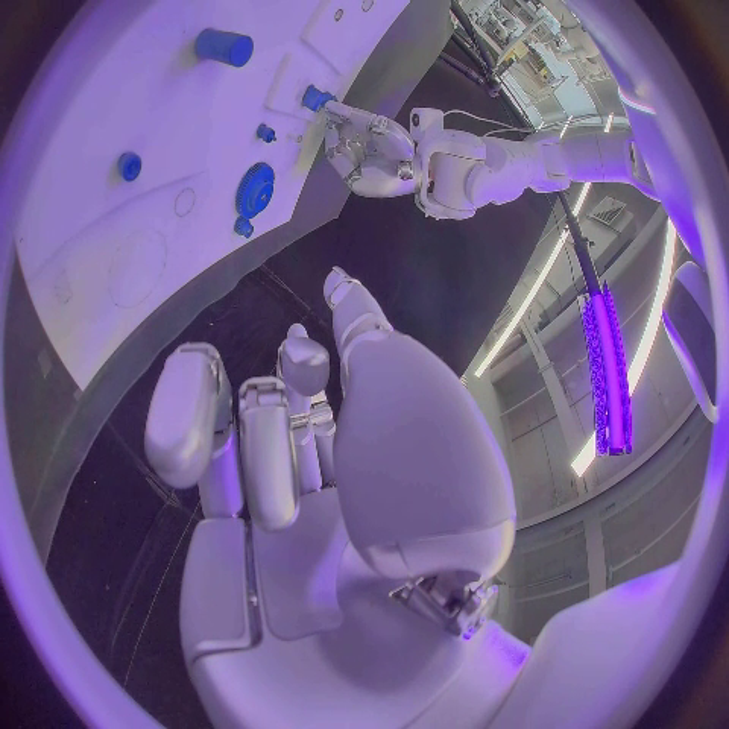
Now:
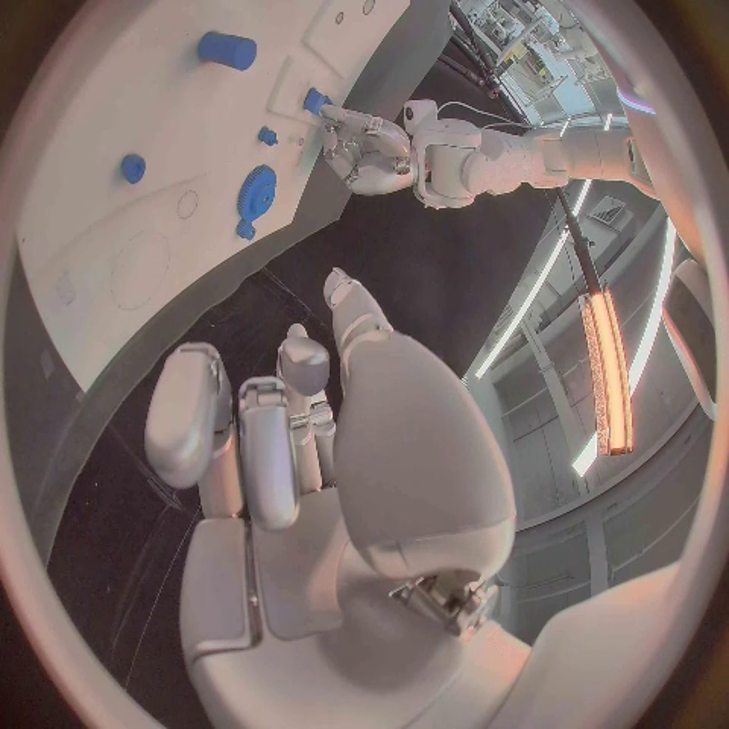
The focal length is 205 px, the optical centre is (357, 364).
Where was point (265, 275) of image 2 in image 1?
[263, 273]
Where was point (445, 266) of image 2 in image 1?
[445, 265]
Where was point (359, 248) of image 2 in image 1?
[358, 246]
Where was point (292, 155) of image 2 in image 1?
[290, 152]
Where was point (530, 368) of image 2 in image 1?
[529, 367]
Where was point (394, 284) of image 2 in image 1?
[393, 283]
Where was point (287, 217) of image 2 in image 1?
[286, 215]
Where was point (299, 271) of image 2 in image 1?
[298, 268]
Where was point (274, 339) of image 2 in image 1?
[272, 338]
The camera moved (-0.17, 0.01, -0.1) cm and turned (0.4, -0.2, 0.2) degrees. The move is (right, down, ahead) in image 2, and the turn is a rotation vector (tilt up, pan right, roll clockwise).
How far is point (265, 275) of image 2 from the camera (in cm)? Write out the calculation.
Same point in image 1: (263, 273)
Lens distortion: too large to triangulate
Depth by eye ≈ 74.6 cm
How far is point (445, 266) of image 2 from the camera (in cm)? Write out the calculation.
Same point in image 1: (445, 265)
Lens distortion: too large to triangulate
Depth by eye ≈ 103.4 cm
